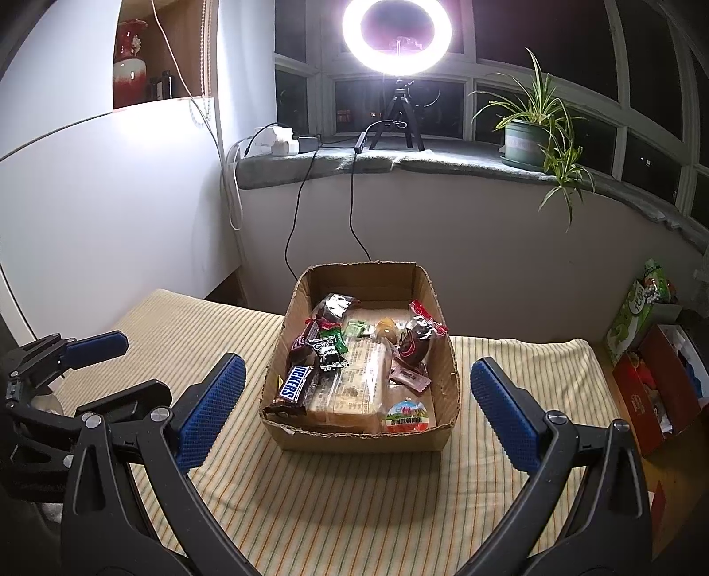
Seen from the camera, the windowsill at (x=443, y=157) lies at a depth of 0.519m.
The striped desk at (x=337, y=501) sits 0.179m from the camera.
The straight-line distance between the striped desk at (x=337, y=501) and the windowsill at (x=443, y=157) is 0.602m.
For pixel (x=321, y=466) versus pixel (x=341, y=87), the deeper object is pixel (x=341, y=87).
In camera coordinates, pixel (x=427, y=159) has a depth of 0.511m.
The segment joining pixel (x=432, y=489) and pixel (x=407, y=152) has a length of 0.618m.
